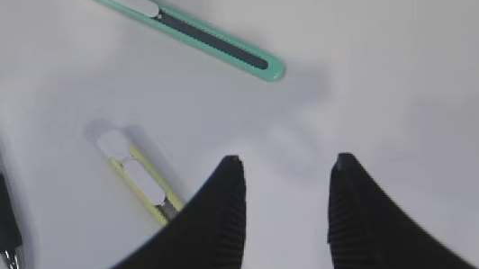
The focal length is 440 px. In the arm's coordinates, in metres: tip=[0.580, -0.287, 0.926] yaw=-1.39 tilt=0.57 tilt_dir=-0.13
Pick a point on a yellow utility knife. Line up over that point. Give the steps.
Yellow utility knife: at (140, 176)
Spot straight below the gripper: (235, 145)
Offset right in the picture ≈ -0.050 m
Offset up in the picture ≈ -0.014 m
Picture right, in the arm's axes = (cos(yaw), sin(yaw)) = (cos(-1.39), sin(-1.39)) = (0.180, -0.984)
Picture up, in the arm's axes = (-sin(yaw), cos(yaw)) = (0.984, 0.180)
Move = offset right * picture right + offset up * picture up = -0.050 * (0.180, -0.984) + (-0.014) * (0.984, 0.180) = (-0.023, 0.047) m
Goal = tip + move = (0.580, -0.287) + (-0.023, 0.047) = (0.557, -0.240) m
Length of the move = sqrt((-0.023)^2 + 0.047^2) = 0.052 m
Lined up to begin with (within 0.02 m)? 0.052 >= 0.02, so no
